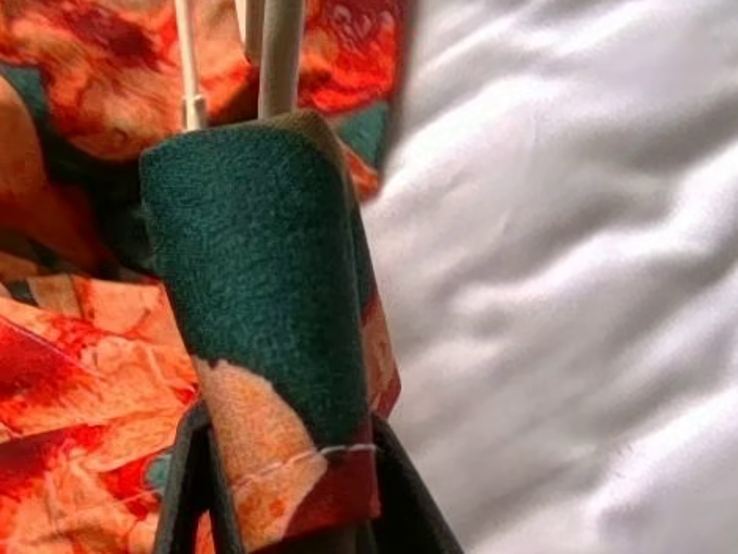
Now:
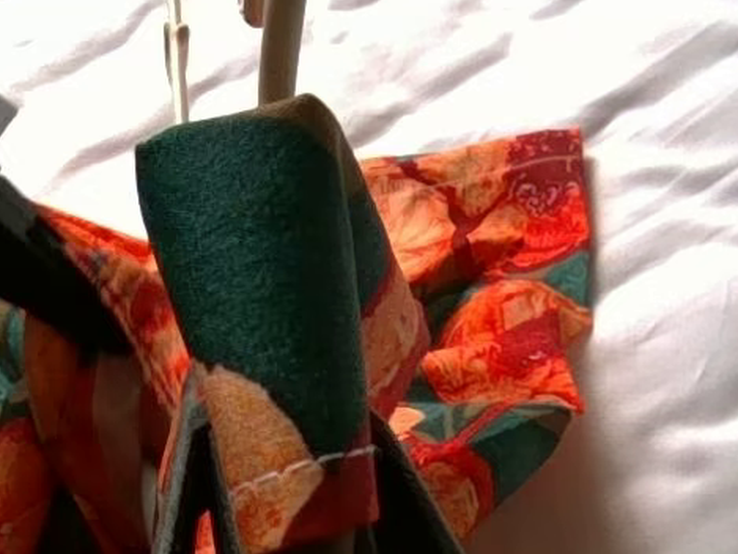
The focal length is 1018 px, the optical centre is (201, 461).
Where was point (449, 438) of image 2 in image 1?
hidden
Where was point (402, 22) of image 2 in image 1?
out of view
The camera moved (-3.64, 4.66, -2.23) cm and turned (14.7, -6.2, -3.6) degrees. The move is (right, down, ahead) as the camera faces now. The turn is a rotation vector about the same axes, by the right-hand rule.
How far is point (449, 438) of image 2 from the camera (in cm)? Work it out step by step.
Match in image 1: hidden, so can't triangulate
Depth by eye ≈ 32.3 cm
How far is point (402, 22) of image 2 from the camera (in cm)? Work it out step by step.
Match in image 1: out of view, so can't triangulate
Depth by eye ≈ 46.6 cm
